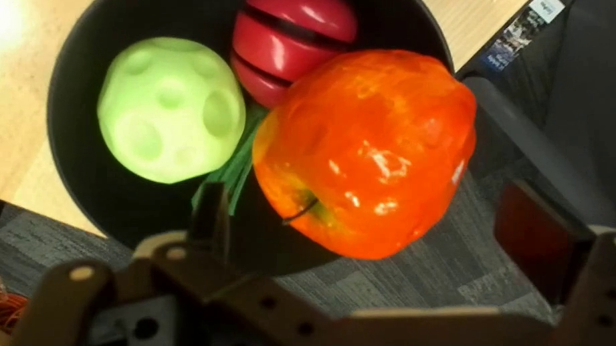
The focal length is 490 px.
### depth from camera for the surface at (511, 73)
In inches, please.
Approx. 44.8 in

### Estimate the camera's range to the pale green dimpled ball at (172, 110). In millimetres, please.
Approx. 227 mm

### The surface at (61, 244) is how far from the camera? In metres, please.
Approx. 1.363 m

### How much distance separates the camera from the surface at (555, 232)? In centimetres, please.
Approx. 12.8 cm

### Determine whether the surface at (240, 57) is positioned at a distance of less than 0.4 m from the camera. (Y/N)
Y

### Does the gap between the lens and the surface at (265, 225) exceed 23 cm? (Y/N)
Y

